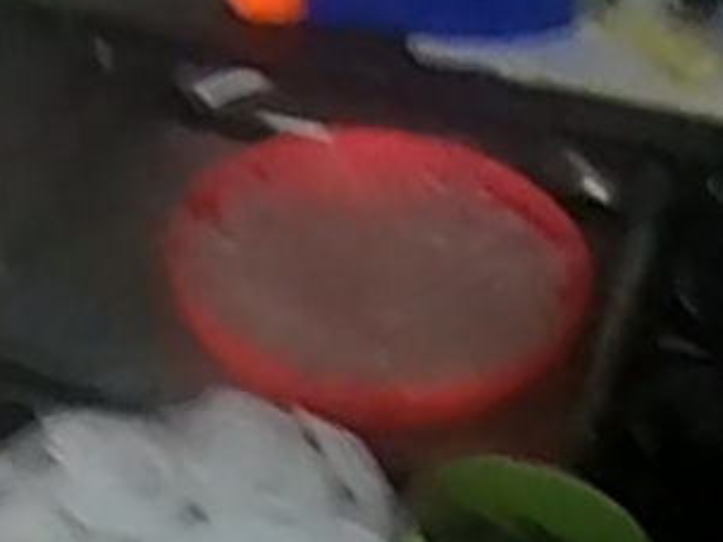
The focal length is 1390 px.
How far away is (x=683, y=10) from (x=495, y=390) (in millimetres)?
210

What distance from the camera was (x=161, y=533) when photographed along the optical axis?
0.566 meters

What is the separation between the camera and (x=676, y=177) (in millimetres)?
575

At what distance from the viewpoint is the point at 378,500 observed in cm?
62.3

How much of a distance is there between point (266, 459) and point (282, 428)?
0.071 feet

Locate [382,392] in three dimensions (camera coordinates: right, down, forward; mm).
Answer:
(11, 63, 725)

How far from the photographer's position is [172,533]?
1.854 ft

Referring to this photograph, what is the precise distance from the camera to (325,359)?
72.9cm

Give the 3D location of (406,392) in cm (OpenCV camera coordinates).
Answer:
(2.3, 6.3, 72.5)

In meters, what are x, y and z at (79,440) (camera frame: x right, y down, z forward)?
(-0.123, 0.074, 0.597)

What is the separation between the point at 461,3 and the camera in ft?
1.903

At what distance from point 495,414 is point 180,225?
0.194 meters

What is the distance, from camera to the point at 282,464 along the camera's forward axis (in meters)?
0.613

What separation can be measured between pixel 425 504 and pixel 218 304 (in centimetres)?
15.3

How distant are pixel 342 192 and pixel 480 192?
0.264 ft

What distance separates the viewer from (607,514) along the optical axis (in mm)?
632

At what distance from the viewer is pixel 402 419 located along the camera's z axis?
72.4 centimetres
